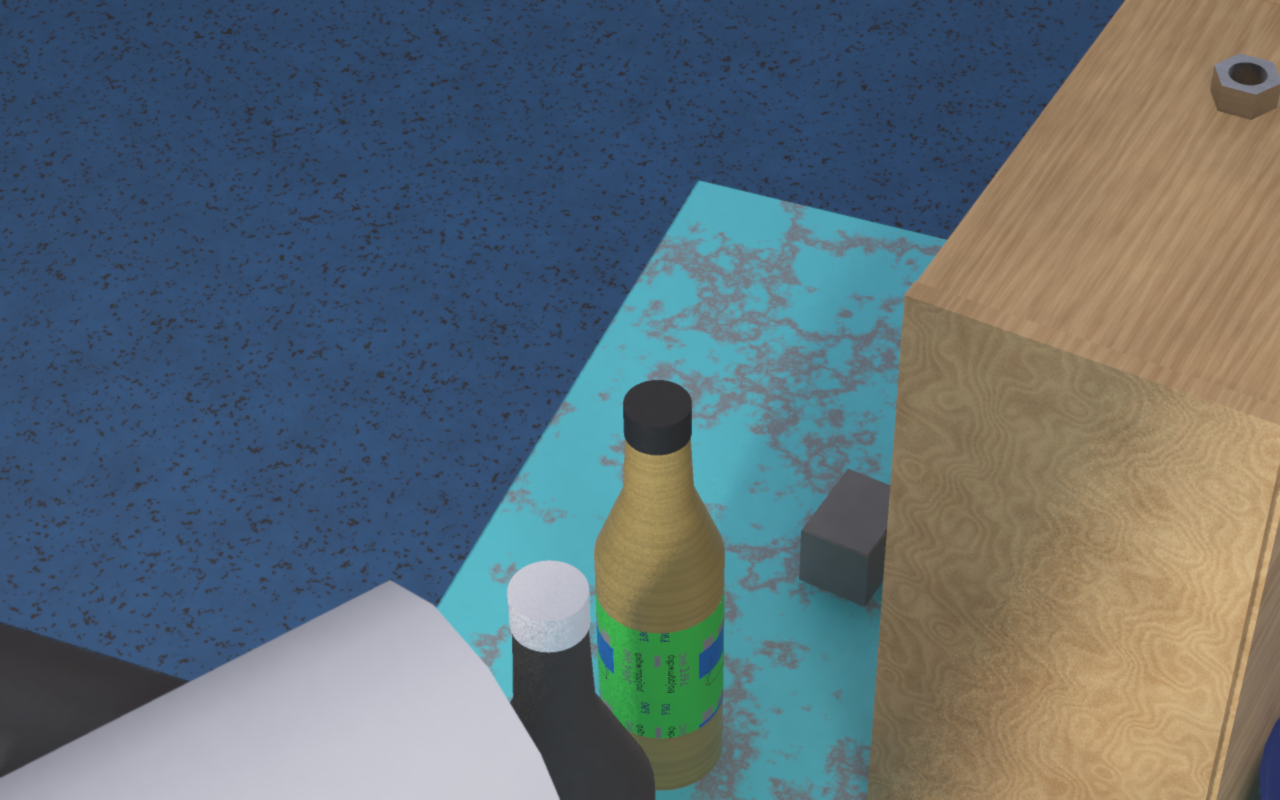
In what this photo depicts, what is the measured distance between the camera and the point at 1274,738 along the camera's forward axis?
3.948ft

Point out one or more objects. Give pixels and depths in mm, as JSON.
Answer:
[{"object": "bottle", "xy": [662, 594], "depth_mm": 1161}, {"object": "block", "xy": [847, 539], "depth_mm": 1323}]

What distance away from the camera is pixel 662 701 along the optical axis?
3.971 feet

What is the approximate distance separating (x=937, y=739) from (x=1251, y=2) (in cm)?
36.2

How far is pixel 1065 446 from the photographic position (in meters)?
1.03

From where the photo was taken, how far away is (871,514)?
1336mm

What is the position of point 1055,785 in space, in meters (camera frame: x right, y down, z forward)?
(0.186, 0.173, 1.160)

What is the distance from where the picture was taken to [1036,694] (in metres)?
1.13

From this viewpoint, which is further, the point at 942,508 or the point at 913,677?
the point at 913,677

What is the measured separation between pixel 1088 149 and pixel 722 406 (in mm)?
409

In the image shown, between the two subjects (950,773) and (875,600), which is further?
(875,600)

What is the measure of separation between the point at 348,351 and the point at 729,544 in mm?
1255

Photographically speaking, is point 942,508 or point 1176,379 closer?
point 1176,379

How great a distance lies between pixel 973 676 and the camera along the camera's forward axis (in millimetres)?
1142

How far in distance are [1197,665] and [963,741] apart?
14.4cm

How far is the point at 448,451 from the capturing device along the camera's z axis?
2472 mm

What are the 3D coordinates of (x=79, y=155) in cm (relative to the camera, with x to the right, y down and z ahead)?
(-61.0, -26.6, 281.4)

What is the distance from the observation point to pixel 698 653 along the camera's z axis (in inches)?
47.07
